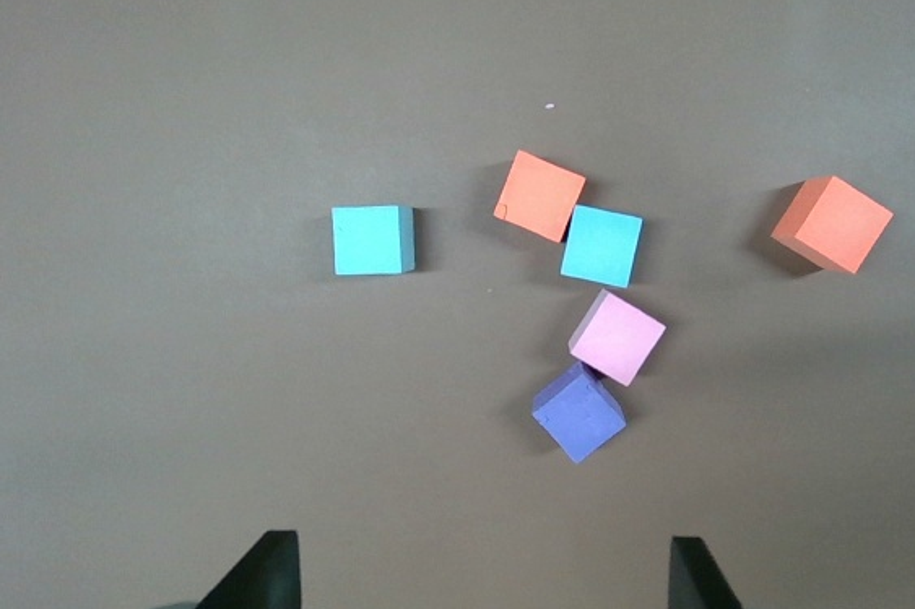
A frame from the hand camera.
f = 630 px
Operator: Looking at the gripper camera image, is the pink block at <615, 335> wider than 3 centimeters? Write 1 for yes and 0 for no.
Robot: 1
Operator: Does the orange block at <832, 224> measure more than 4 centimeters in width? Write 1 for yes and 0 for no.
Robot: 1
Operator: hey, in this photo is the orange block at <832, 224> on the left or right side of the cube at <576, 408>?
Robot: right
